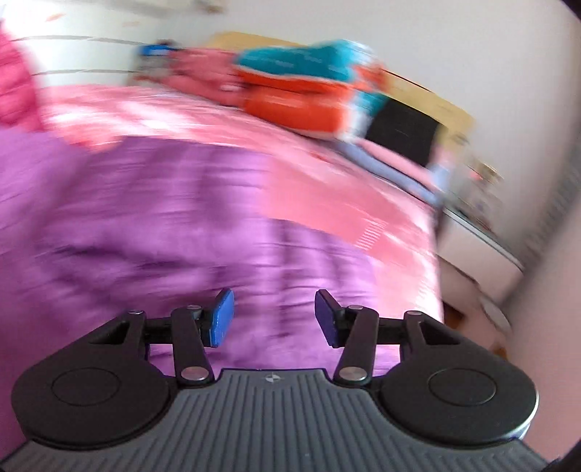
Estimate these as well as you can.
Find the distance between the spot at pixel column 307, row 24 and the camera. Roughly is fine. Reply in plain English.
Depth: 4ft.

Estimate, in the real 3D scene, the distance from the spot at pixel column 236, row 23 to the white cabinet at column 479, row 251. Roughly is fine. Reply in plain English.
7ft

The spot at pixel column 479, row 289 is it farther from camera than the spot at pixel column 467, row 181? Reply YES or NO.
NO

